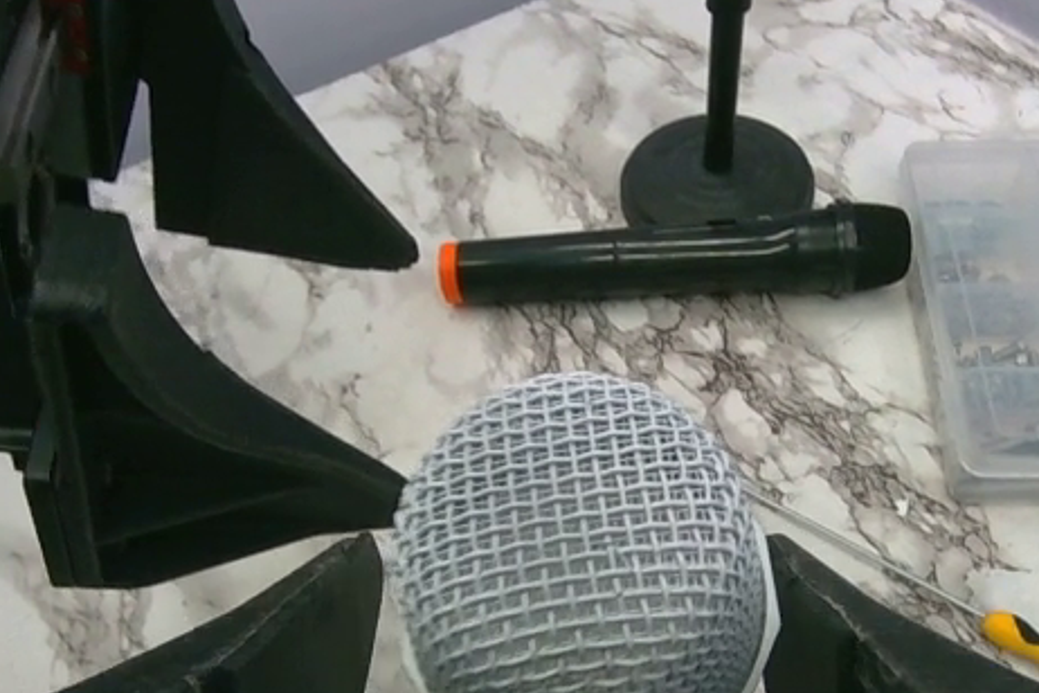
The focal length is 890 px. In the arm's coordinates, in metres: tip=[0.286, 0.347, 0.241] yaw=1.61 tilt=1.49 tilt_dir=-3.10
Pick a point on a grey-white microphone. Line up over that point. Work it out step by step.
Grey-white microphone: pixel (581, 586)
Where the gripper would land: (561, 556)
Gap right in the image ≈ 0.005 m
Gap up in the image ≈ -0.020 m
Image right, in the arm's axes = (cos(yaw), sin(yaw)) = (cos(1.61), sin(1.61)) = (-0.039, 0.999)
Image up, in the arm's axes = (-sin(yaw), cos(yaw)) = (-0.999, -0.039)
Move = gap right × image right + gap up × image up = 0.005 × (-0.039, 0.999) + (-0.020) × (-0.999, -0.039) = (0.020, 0.006) m
Goal = tip + move = (0.286, 0.347) + (0.020, 0.006) = (0.306, 0.353) m
Distance to move = √(0.020² + 0.006²) = 0.021 m
Already lined up (within 0.02 m)? 0.021 ≥ 0.02, so no
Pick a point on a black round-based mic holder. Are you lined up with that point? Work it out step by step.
Black round-based mic holder: pixel (666, 185)
Where the gripper would land: (561, 556)
Gap right in the image ≈ 0.038 m
Gap up in the image ≈ 0.334 m
Image right, in the arm's axes = (cos(yaw), sin(yaw)) = (cos(1.61), sin(1.61)) = (-0.039, 0.999)
Image up, in the arm's axes = (-sin(yaw), cos(yaw)) = (-0.999, -0.039)
Move = gap right × image right + gap up × image up = 0.038 × (-0.039, 0.999) + 0.334 × (-0.999, -0.039) = (-0.335, 0.025) m
Goal = tip + move = (0.286, 0.347) + (-0.335, 0.025) = (-0.049, 0.372) m
Distance to move = √((-0.335)² + 0.025²) = 0.336 m
Lined up (within 0.02 m)? 0.336 ≥ 0.02, so no
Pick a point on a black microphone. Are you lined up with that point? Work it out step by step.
Black microphone: pixel (842, 248)
Where the gripper would land: (561, 556)
Gap right in the image ≈ 0.120 m
Gap up in the image ≈ 0.257 m
Image right, in the arm's axes = (cos(yaw), sin(yaw)) = (cos(1.61), sin(1.61)) = (-0.039, 0.999)
Image up, in the arm's axes = (-sin(yaw), cos(yaw)) = (-0.999, -0.039)
Move = gap right × image right + gap up × image up = 0.120 × (-0.039, 0.999) + 0.257 × (-0.999, -0.039) = (-0.261, 0.110) m
Goal = tip + move = (0.286, 0.347) + (-0.261, 0.110) = (0.025, 0.457) m
Distance to move = √((-0.261)² + 0.110²) = 0.283 m
Lined up (within 0.02 m)? 0.283 ≥ 0.02, so no
